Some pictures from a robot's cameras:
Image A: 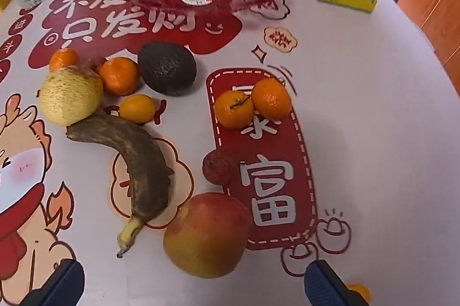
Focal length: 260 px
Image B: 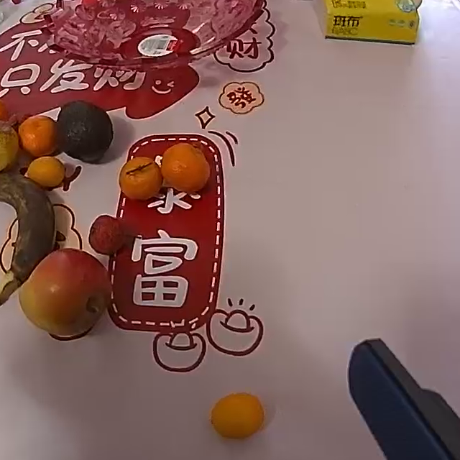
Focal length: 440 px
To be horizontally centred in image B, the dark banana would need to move right.
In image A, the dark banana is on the left.
